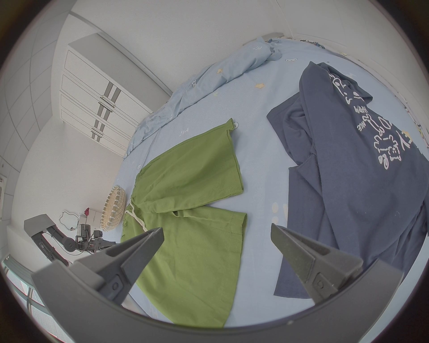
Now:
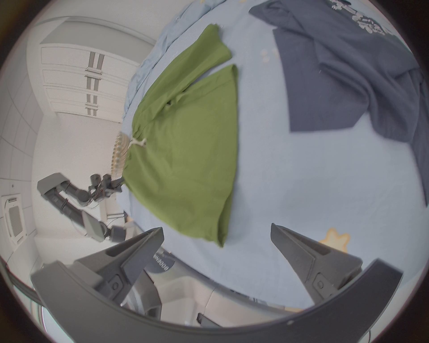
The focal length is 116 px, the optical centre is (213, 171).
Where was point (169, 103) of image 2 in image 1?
[175, 213]
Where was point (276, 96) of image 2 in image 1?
[273, 264]
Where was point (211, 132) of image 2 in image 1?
[215, 270]
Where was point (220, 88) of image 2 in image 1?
[228, 233]
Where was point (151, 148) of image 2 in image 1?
hidden
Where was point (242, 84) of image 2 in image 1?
[248, 238]
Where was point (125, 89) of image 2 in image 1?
[132, 129]
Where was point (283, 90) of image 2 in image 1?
[280, 261]
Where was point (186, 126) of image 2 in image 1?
[191, 248]
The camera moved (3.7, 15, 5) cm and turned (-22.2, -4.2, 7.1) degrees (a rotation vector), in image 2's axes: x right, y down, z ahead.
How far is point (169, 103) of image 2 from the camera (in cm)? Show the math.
Same point in image 1: (175, 213)
Lens distortion: too large to triangulate
Depth ≈ 22.8 cm
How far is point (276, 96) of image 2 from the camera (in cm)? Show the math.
Same point in image 1: (273, 264)
Lens distortion: too large to triangulate
Depth ≈ 10.7 cm
